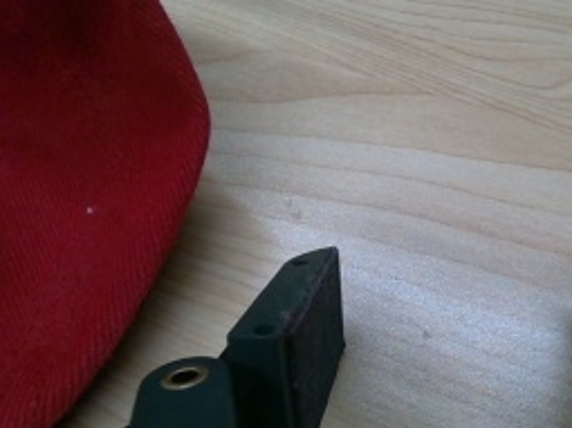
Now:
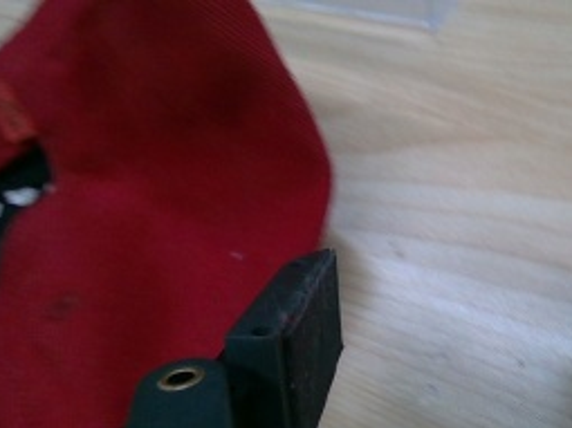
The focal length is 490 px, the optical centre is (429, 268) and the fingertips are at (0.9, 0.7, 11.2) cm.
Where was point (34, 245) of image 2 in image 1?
out of view
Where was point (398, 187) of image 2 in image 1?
[297, 141]
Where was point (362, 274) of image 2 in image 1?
[251, 237]
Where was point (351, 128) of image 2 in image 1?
[247, 75]
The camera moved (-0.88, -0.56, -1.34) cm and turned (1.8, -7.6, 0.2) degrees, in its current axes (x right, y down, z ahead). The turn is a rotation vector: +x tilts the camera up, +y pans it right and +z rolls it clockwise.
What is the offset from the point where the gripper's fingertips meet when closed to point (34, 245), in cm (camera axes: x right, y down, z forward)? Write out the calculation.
In image 1: out of view, so can't triangulate
Depth ≈ 15.7 cm
Right of the camera = (x - centre x) * depth / focal length = (34 - 429) * 15.7 / 490 = -12.7 cm
Down from the camera = (y - centre y) * depth / focal length = (245 - 268) * 15.7 / 490 = -0.7 cm
Offset = (right, down, depth) - fingertips = (-12.7, -0.7, 15.7) - (0.9, 0.7, 11.2) = (-13.6, -1.4, 4.5) cm
Between the fingers? no
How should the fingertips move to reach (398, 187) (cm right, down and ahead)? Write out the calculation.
In image 1: (297, 141)
Lens distortion: small
With the camera's turn undone = (297, 141) rotated by (-1.8, 7.6, -0.2) degrees = (365, 161)
Disparity in x = 365 - 398 = -33 px
Pixels from centre = 365 - 429 = -64 px
Depth = (focal length * move right - pixels from centre * move ahead) / disparity = (490 * (-0.88) - (-64) * (-1.34)) / (-33) = (-431.2 - 85.76) / (-33) = -516.96 / (-33) = 15.7 cm
Right of the camera = (x - centre x) * depth / focal length = (398 - 429) * 15.7 / 490 = -1.0 cm
Down from the camera = (y - centre y) * depth / focal length = (187 - 268) * 15.7 / 490 = -2.6 cm
Offset = (right, down, depth) - fingertips = (-1.0, -2.6, 15.7) - (0.9, 0.7, 11.2) = (-1.9, -3.3, 4.5) cm
Between the fingers? no
